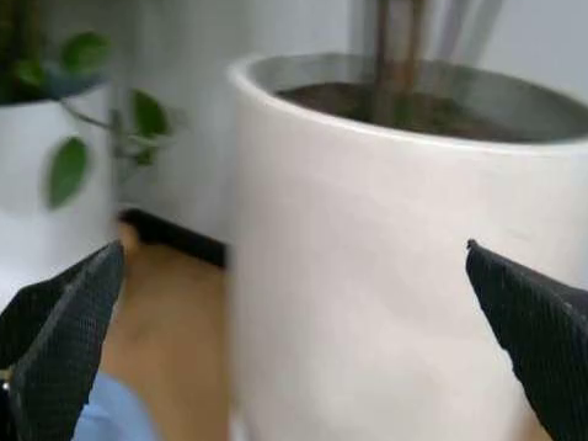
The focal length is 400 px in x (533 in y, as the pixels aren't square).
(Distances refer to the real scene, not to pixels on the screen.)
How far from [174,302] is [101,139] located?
1.159ft

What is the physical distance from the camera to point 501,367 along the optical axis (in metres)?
0.404

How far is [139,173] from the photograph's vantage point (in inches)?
46.02

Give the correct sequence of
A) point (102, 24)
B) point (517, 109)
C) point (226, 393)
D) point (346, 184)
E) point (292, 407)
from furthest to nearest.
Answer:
point (102, 24) → point (226, 393) → point (517, 109) → point (292, 407) → point (346, 184)

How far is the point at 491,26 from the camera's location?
761 mm

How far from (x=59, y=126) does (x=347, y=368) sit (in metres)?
0.612

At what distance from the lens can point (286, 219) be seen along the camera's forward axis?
379 millimetres

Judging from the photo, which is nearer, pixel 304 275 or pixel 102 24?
pixel 304 275

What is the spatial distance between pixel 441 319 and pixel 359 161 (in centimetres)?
13.1

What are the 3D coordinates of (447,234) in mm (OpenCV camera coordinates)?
(123, 9, 337)

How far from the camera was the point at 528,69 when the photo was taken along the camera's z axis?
0.759 meters

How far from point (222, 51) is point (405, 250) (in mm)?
753

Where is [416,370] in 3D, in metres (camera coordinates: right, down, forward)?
(0.114, 0.105, 0.380)

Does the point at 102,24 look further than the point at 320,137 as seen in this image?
Yes

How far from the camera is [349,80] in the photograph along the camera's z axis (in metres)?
0.656

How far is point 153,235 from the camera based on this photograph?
1194mm

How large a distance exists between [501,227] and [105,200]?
79.7 centimetres

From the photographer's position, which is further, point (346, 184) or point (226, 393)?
point (226, 393)

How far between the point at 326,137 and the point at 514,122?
0.361 meters

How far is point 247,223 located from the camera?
0.426 meters

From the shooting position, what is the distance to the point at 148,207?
1193mm

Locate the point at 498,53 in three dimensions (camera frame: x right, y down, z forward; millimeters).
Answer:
(368, -225, 769)

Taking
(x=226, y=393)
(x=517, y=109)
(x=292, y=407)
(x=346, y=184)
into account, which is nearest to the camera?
(x=346, y=184)
